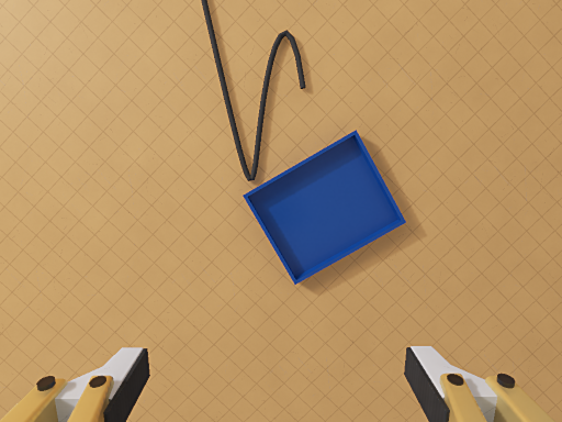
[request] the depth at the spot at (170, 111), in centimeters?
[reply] 37.9
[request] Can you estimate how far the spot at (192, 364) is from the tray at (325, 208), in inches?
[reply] 9.6
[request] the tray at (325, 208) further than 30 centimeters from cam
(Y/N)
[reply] Y
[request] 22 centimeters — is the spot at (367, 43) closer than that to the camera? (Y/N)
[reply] N
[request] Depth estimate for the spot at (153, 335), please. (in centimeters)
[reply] 40.5
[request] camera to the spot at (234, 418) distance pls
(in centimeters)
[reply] 41.6
